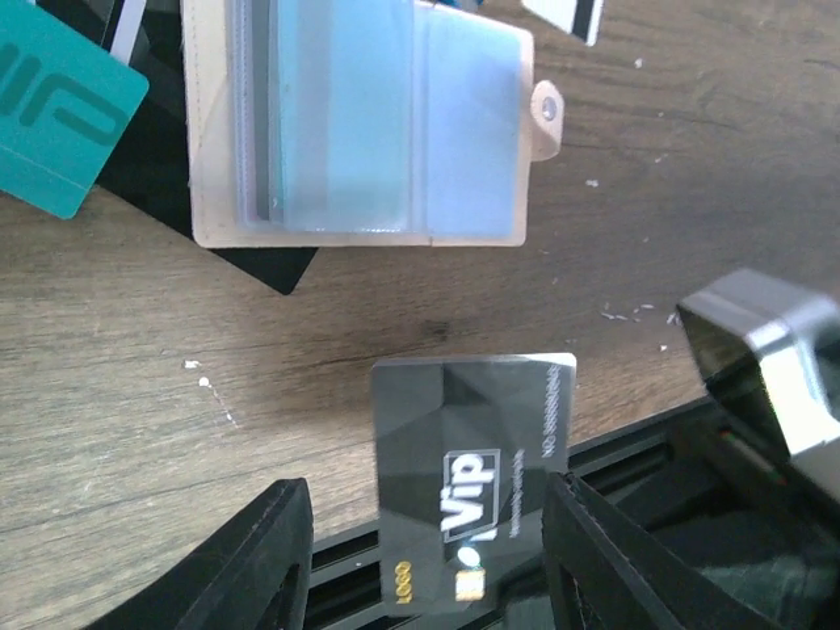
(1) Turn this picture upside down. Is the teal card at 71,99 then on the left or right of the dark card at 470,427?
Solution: right
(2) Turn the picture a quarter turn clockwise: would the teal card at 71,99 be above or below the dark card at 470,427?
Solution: above
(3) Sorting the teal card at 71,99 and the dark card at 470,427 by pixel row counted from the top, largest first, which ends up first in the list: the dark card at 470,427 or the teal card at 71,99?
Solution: the dark card
